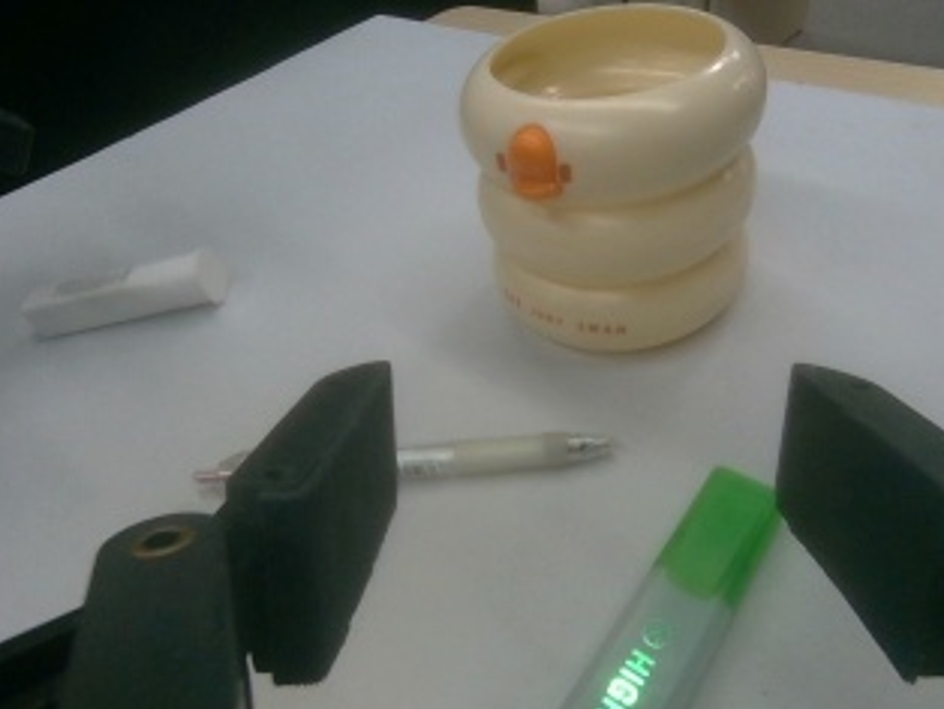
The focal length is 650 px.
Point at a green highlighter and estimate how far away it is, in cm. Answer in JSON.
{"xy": [641, 677], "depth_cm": 15.8}
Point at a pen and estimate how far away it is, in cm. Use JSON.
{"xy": [479, 458], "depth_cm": 21.9}
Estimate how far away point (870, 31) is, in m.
2.018
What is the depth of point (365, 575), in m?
0.085
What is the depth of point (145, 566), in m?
0.061
